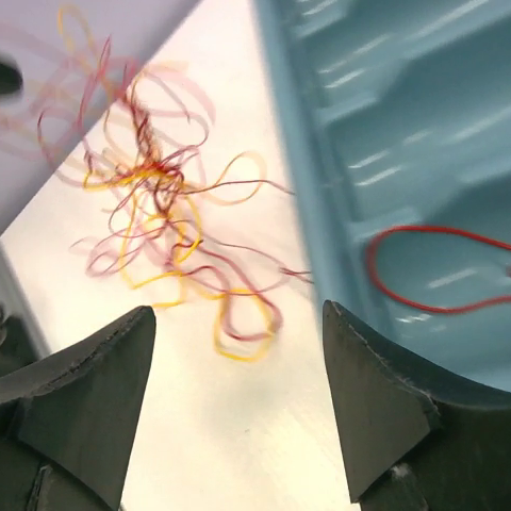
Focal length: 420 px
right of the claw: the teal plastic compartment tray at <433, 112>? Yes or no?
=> Yes
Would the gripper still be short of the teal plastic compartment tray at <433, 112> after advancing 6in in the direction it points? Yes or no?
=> Yes
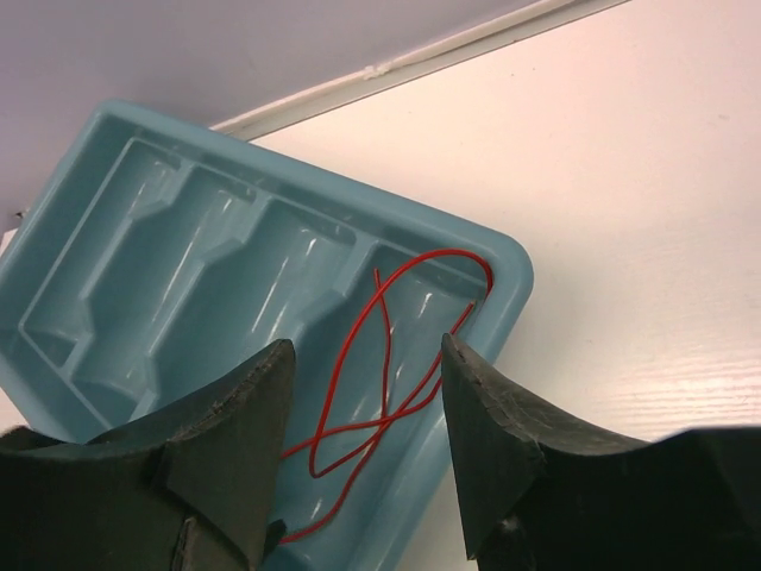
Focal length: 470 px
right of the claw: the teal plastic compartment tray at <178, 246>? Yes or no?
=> No
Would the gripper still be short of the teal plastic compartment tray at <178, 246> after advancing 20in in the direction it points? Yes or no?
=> No
